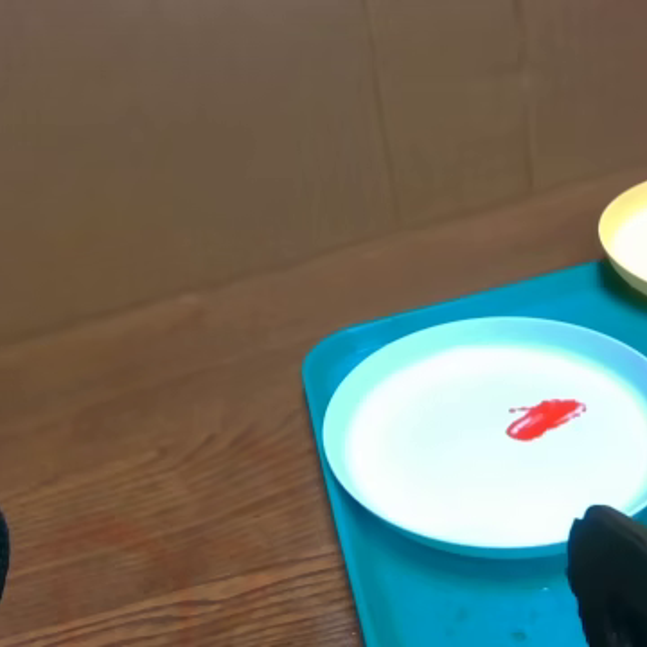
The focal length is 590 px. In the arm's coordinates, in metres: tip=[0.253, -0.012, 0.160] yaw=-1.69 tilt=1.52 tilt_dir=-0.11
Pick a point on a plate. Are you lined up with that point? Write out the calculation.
Plate: pixel (505, 423)
Spot straight below the gripper: below the image
Gap right in the image ~ 0.088 m
Gap up in the image ~ 0.195 m
Image right, in the arm's axes = (cos(yaw), sin(yaw)) = (cos(-1.69), sin(-1.69)) = (-0.119, -0.993)
Image up, in the arm's axes = (-sin(yaw), cos(yaw)) = (0.993, -0.119)
Move = gap right * image right + gap up * image up = 0.088 * (-0.119, -0.993) + 0.195 * (0.993, -0.119) = (0.183, -0.111) m
Target = tip + move = (0.253, -0.012) + (0.183, -0.111) = (0.436, -0.123) m
Distance to move = sqrt(0.183**2 + (-0.111)**2) = 0.214 m
Lined up (within 0.02 m)? 0.214 >= 0.02, so no
